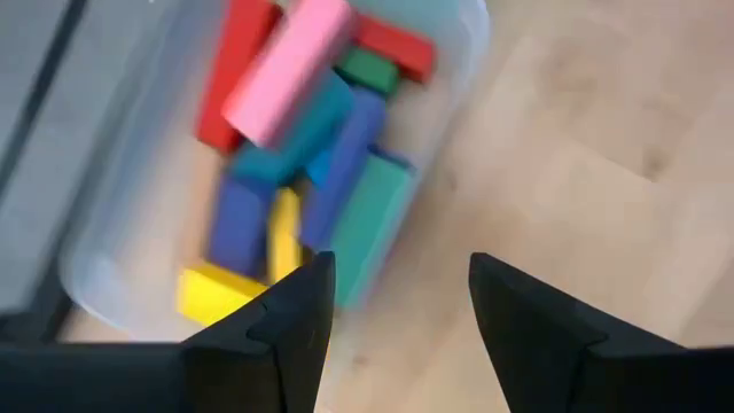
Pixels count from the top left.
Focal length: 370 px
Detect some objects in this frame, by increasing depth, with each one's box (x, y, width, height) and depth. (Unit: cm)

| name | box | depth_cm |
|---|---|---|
| blue block | [300, 88, 86, 163] | 16.2 |
| pink block | [222, 0, 134, 147] | 16.3 |
| red block | [197, 0, 85, 155] | 17.1 |
| green block | [330, 155, 83, 152] | 17.1 |
| yellow block | [178, 263, 89, 64] | 17.3 |
| red block | [357, 14, 78, 70] | 17.3 |
| blue block | [306, 149, 25, 38] | 17.3 |
| teal block | [229, 71, 124, 115] | 17.4 |
| green block | [335, 47, 64, 51] | 17.4 |
| blue block | [206, 174, 70, 102] | 17.5 |
| yellow block | [267, 188, 36, 95] | 17.6 |
| clear plastic container | [61, 0, 429, 341] | 23.1 |

